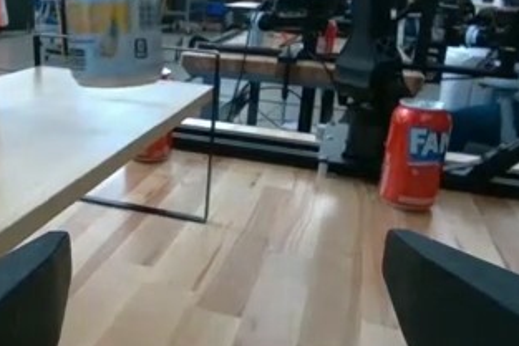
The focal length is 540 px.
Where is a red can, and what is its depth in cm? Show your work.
Location: (418, 136)
Endpoints: (404, 207), (425, 101)
Size in the image = √((425 − 404)² + (207 − 101)²) = 108 px
Actual size ≈ 12.6 cm
Distance from the camera = focal length × actual size ÷ size in the image = 540 × 12.6 ÷ 108 = 63.0 cm
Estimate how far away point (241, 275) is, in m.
0.476
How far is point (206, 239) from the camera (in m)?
0.539
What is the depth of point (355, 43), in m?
0.683
